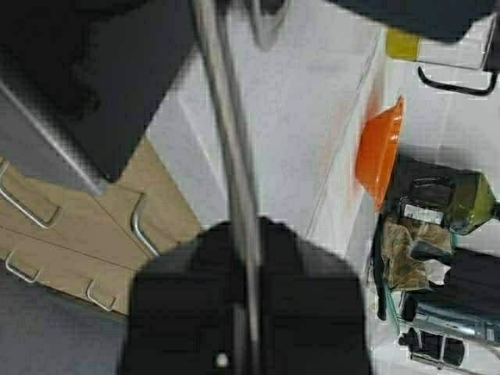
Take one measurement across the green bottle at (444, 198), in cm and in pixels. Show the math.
Real size ≈ 12.4 cm
Edge pixels: (439, 224), (451, 168)
Size in the image = √((451 - 439)² + (224 - 168)²) = 57 px
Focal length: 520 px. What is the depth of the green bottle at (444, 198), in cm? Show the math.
Depth = focal length · real size / size in the image = 520 · 12.4 / 57 = 113.1 cm
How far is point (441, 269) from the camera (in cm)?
126.7
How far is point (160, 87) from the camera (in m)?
0.233
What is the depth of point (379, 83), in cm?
74.9
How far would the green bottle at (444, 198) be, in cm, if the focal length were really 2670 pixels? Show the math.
Depth = focal length · real size / size in the image = 2670 · 12.4 / 57 = 580.8 cm
